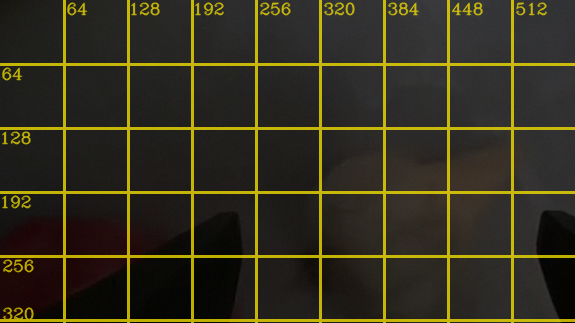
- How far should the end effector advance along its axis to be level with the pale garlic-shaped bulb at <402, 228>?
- ~3.9 centimetres.
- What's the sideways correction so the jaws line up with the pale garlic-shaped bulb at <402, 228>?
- 0.9 centimetres to the right.
